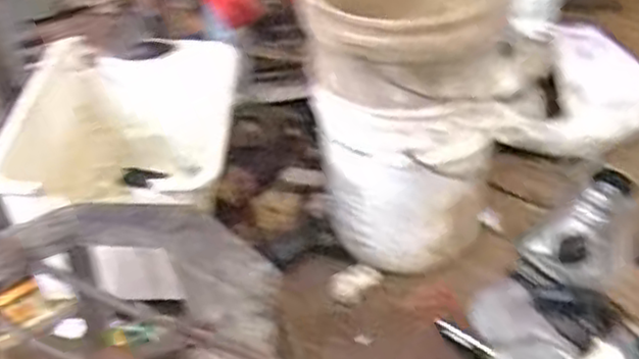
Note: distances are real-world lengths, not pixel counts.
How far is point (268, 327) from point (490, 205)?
29.21 inches

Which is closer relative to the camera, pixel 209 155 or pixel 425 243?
pixel 425 243

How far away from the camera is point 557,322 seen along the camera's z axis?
3.998ft

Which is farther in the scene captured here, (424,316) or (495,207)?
(495,207)

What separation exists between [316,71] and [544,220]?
0.47 meters

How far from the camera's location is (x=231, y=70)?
4.514 ft

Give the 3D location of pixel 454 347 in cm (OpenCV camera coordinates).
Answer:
(21.7, 26.8, 120.4)

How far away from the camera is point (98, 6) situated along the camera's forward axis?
207.9cm

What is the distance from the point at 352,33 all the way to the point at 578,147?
670 millimetres

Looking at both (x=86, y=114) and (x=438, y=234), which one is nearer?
(x=438, y=234)

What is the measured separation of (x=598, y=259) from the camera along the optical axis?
120.7 centimetres

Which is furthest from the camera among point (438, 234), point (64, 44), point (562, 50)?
point (562, 50)

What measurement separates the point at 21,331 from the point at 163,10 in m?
1.14

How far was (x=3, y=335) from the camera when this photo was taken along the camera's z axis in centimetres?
114.8

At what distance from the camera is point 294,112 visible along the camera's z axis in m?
1.60

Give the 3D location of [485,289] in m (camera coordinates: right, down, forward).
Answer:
(0.279, 0.183, 1.257)

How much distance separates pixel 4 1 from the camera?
2.13 m

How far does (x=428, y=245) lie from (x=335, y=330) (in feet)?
0.71

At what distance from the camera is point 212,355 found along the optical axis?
2.444ft

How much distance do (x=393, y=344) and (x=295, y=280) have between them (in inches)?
7.56

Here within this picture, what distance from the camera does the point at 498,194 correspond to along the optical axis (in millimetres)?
1394

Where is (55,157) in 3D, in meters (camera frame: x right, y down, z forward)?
(-0.516, -0.043, 1.440)

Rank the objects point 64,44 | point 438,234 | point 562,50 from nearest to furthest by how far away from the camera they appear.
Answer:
point 438,234 → point 64,44 → point 562,50
